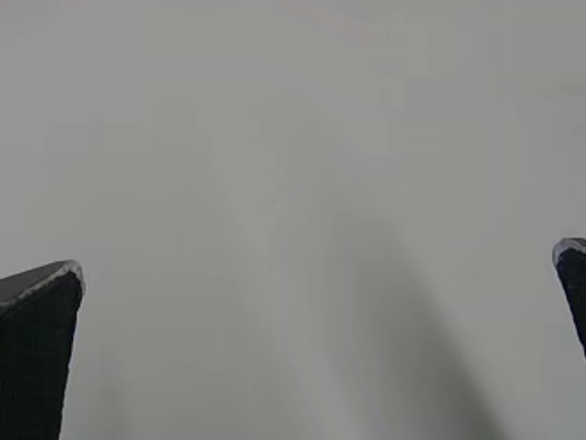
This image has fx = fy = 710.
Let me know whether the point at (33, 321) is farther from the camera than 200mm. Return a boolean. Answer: false
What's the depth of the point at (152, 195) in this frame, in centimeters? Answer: about 19.0cm
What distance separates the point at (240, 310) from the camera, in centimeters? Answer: about 16.4cm
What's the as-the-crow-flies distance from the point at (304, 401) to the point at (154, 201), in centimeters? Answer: about 7.1cm
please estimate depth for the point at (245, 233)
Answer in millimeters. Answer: about 177mm
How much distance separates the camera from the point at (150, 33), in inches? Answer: about 9.3in
